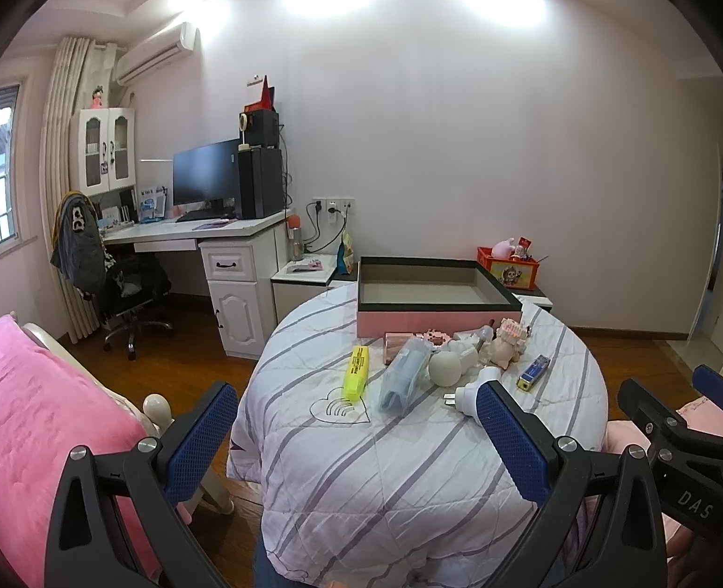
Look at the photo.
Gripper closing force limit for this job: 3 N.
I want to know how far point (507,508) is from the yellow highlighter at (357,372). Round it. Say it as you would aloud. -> Twenty-four centimetres
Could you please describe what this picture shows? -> It shows a bedroom with a quilt-covered surface holding a box and assorted small items, a computer desk against the far wall, and gripper jaws in the foreground.
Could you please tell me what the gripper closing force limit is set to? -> The gripper closing force limit is set to 3 N.
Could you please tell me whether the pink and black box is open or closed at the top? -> The box is open at the top.
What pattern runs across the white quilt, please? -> Grey stripes
